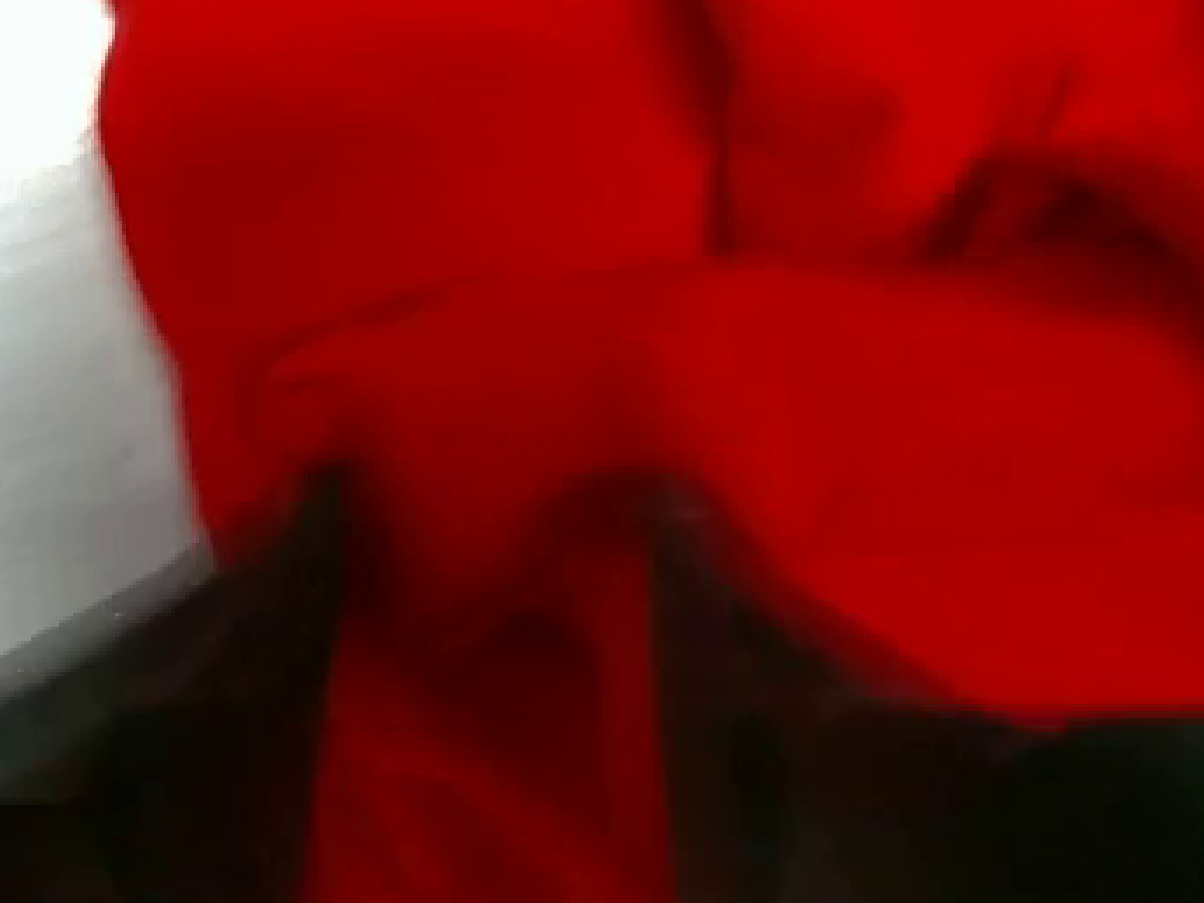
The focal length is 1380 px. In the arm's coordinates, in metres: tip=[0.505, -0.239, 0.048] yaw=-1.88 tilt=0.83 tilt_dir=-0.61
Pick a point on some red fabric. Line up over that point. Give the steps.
Red fabric: at (869, 15)
Spot straight below the gripper: (470, 487)
Error right in the picture ≈ 0.049 m
Error up in the picture ≈ 0.054 m
Picture right, in the arm's axes = (cos(yaw), sin(yaw)) = (cos(-1.88), sin(-1.88)) = (-0.304, -0.953)
Picture up, in the arm's axes = (-sin(yaw), cos(yaw)) = (0.953, -0.304)
Move = error right × picture right + error up × picture up = 0.049 × (-0.304, -0.953) + 0.054 × (0.953, -0.304) = (0.037, -0.063) m
New position = tip + move = (0.505, -0.239) + (0.037, -0.063) = (0.542, -0.302) m
Length of the move = √(0.037² + (-0.063)²) = 0.073 m
Already lined up (within 0.02 m)? 0.073 ≥ 0.02, so no
